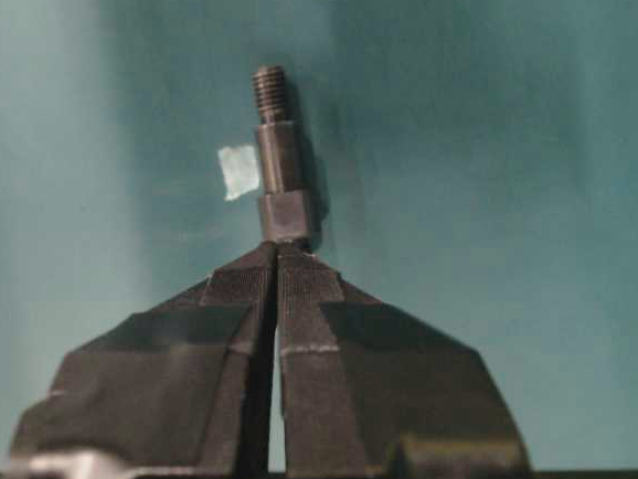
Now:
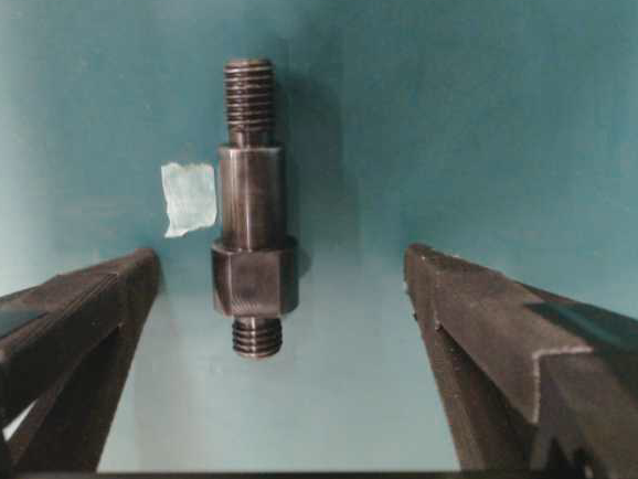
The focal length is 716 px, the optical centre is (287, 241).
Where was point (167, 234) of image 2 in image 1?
[227, 198]
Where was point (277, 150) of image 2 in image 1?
[292, 122]
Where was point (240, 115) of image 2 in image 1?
[265, 103]
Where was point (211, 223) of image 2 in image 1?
[256, 186]
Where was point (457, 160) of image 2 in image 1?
[421, 119]
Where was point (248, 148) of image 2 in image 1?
[273, 123]
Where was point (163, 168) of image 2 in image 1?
[219, 152]
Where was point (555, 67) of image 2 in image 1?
[477, 45]
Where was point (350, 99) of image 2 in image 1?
[339, 87]
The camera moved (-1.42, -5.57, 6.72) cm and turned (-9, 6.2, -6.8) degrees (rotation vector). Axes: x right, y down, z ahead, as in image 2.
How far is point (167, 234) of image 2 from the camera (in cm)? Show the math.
In image 1: (227, 198)
Lens distortion: small
With the camera's turn undone = (227, 198) rotated by (9, -6.2, 6.8) degrees = (158, 70)
Shift in y = 70 - 234 = -164 px
Pixels from centre = 70 - 241 = -171 px
Depth = (focal length × move down - pixels from centre × move ahead) / shift = (716 × (-5.57) - (-171) × 6.72) / (-164) = (-3988.12 - (-1149.12)) / (-164) = -2839 / (-164) = 17.3 cm
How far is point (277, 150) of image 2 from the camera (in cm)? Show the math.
In image 1: (292, 122)
Lens distortion: small
With the camera's turn undone = (292, 122) rotated by (9, -6.2, 6.8) degrees = (235, -1)
Shift in y = -1 - 150 = -151 px
Pixels from centre = -1 - 241 = -242 px
Depth = (focal length × move down - pixels from centre × move ahead) / shift = (716 × (-5.57) - (-242) × 6.72) / (-151) = (-3988.12 - (-1626.24)) / (-151) = -2361.88 / (-151) = 15.6 cm
